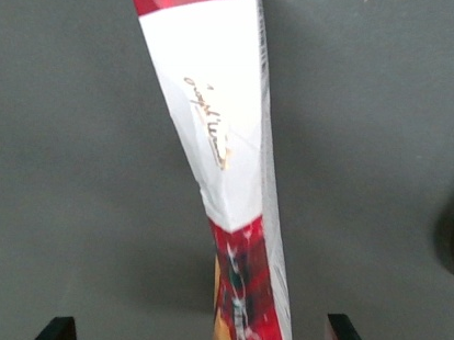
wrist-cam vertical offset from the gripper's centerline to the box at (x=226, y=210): 4.7 cm up
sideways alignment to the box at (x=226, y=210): 1.1 cm right
